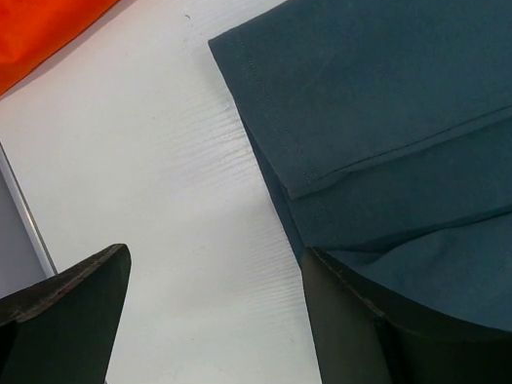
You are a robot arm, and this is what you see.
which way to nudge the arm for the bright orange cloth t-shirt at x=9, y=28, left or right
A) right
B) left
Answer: B)
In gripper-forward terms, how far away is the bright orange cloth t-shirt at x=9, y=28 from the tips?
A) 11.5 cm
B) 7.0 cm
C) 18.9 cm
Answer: C)
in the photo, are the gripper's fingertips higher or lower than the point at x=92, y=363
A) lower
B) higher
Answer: B)
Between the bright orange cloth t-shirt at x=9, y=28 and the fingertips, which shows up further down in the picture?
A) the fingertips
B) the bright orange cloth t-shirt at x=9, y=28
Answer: A)
